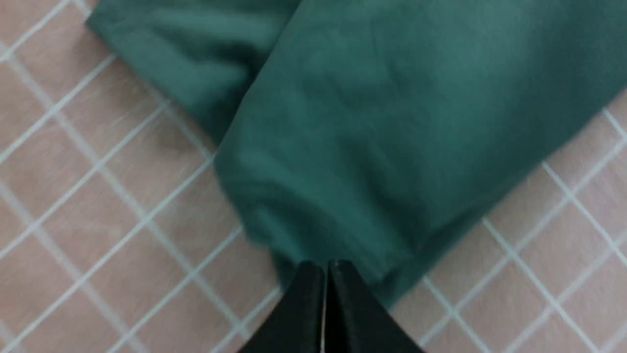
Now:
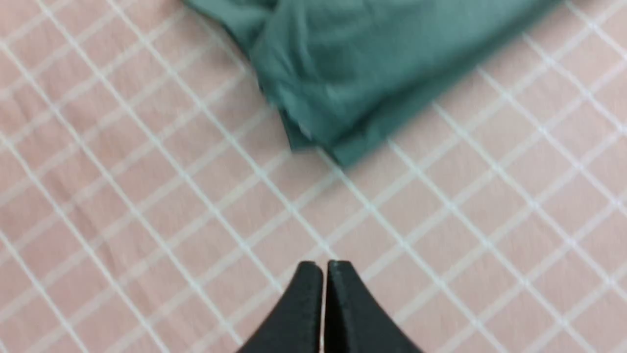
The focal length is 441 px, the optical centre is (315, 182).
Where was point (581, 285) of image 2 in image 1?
out of view
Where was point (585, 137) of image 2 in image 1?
out of view
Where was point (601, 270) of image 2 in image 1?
out of view
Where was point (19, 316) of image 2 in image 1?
out of view
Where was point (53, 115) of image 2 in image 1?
out of view
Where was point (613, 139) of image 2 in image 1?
out of view
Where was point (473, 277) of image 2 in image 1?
out of view
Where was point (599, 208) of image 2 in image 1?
out of view
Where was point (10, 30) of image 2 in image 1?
out of view
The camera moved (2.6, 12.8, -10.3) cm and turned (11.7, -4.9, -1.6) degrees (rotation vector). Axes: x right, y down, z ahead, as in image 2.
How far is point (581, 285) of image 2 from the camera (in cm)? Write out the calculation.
Match in image 1: out of view, so can't triangulate
Estimated depth ≈ 32.5 cm
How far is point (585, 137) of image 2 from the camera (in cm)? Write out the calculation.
Match in image 1: out of view, so can't triangulate
Estimated depth ≈ 34.5 cm
